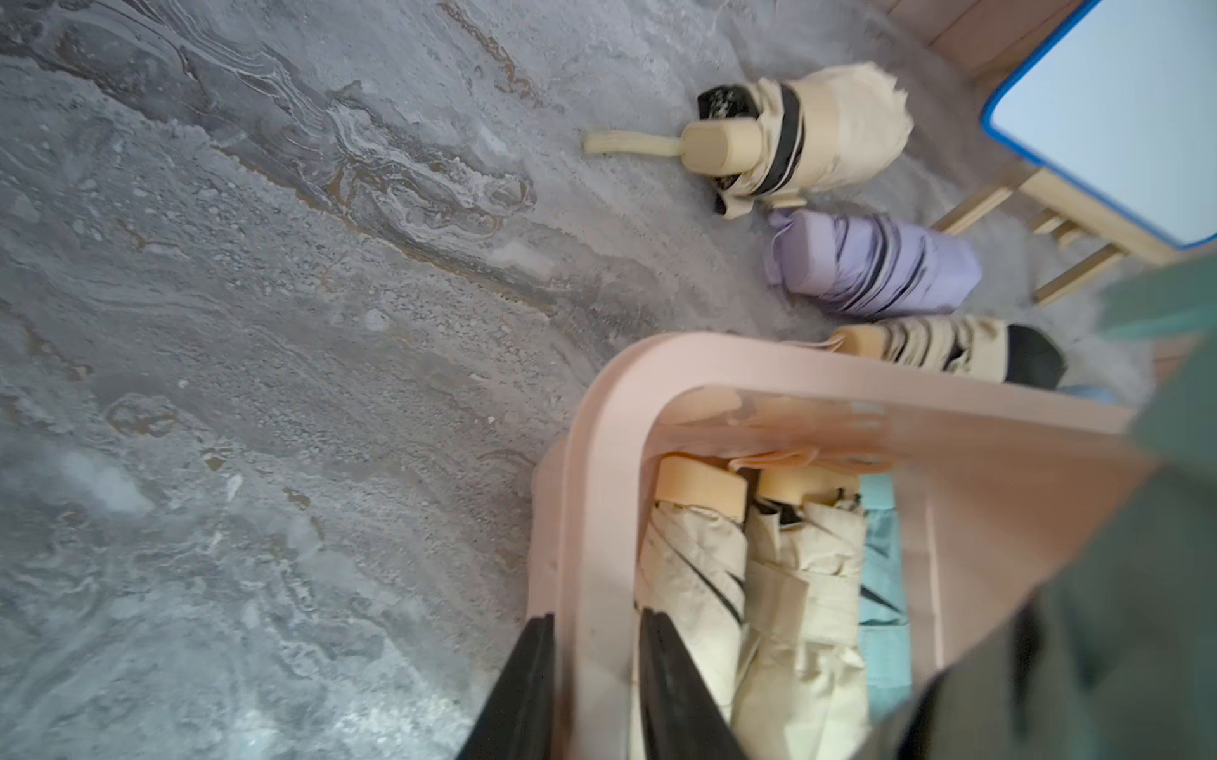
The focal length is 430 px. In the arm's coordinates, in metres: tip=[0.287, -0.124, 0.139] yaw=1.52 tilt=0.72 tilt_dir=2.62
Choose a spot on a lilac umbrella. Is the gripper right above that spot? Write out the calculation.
Lilac umbrella: pixel (875, 266)
Where the gripper would land: (598, 630)
Gap right in the picture ≈ 0.231 m
Gap up in the picture ≈ 0.152 m
Picture right, in the arm's axes = (cos(yaw), sin(yaw)) = (cos(1.52), sin(1.52)) = (0.051, 0.999)
Picture up, in the arm's axes = (-sin(yaw), cos(yaw)) = (-0.999, 0.051)
Move = gap right × picture right + gap up × picture up = 0.231 × (0.051, 0.999) + 0.152 × (-0.999, 0.051) = (-0.140, 0.239) m
New position = tip + move = (0.287, -0.124) + (-0.140, 0.239) = (0.147, 0.115) m
Distance to move = √((-0.140)² + 0.239²) = 0.277 m
Lined up (within 0.02 m)? 0.277 ≥ 0.02, so no
